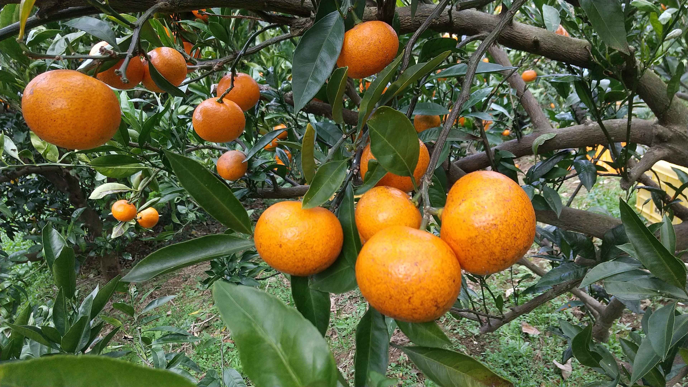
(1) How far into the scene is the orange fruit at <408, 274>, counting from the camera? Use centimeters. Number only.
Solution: 27.7
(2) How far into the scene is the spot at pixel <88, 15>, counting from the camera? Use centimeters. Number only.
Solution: 40.2
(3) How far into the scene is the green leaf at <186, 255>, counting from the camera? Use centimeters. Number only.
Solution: 33.3
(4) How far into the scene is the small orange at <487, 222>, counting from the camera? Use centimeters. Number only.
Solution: 29.3
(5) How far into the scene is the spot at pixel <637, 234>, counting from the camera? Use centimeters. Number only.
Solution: 40.2
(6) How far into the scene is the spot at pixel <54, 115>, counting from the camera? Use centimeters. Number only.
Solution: 34.5
